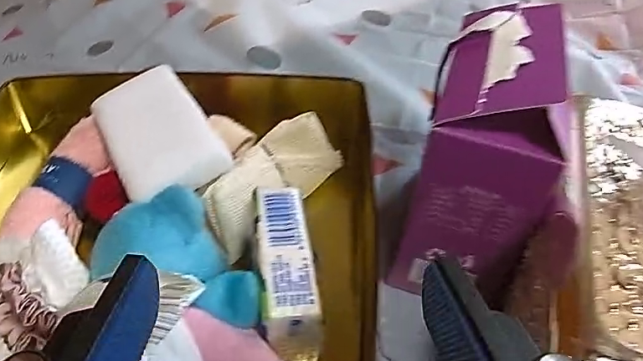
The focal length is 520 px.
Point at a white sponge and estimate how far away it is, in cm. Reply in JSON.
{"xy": [161, 131], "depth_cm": 28.1}
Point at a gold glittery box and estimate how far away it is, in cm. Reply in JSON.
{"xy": [639, 293], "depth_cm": 15.0}
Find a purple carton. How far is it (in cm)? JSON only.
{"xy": [494, 144], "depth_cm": 19.5}
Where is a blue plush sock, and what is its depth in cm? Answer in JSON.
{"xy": [167, 236], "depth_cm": 22.1}
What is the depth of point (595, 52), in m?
0.517
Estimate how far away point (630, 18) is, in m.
0.525
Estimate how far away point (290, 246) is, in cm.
22.9
